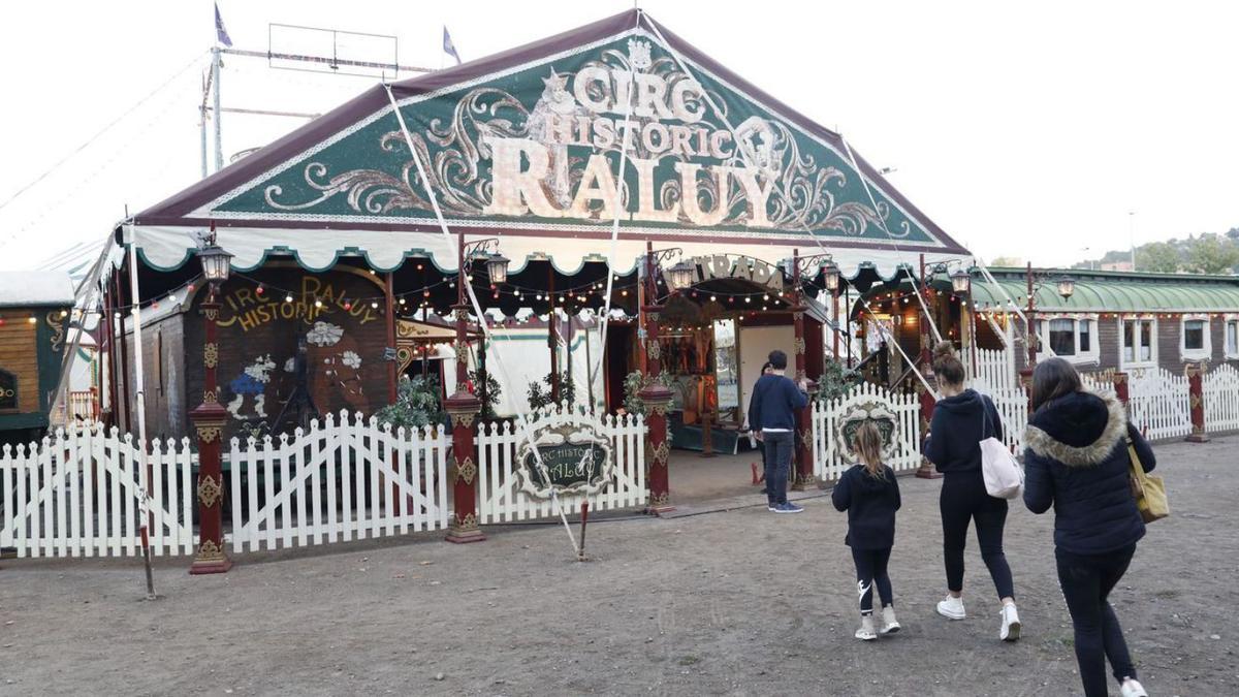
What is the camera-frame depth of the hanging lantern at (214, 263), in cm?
798.0
